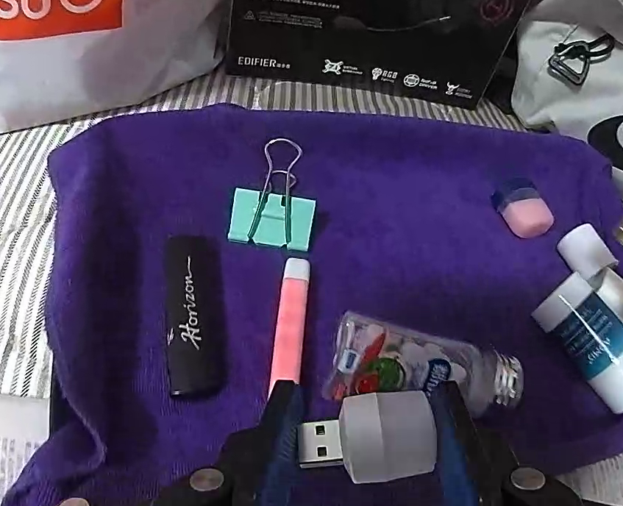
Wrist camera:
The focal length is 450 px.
Compute the depth of the candy bottle seen at 421,368 in camera coordinates. Answer in a sentence. -> The camera is 16.5 cm from the candy bottle seen at 421,368.
Is the distance from the camera to the lighter seen at 194,317 smaller than the distance from the camera to the towel seen at 387,181? Answer yes or no. -> yes
Is the binder clip seen at 273,218 more remote from the camera than the grey USB plug seen at 373,436? Answer yes or no. -> yes
From where this photo was taken, how far away is the point at 51,0? Tell me briefly. -> 18.0 cm, roughly.
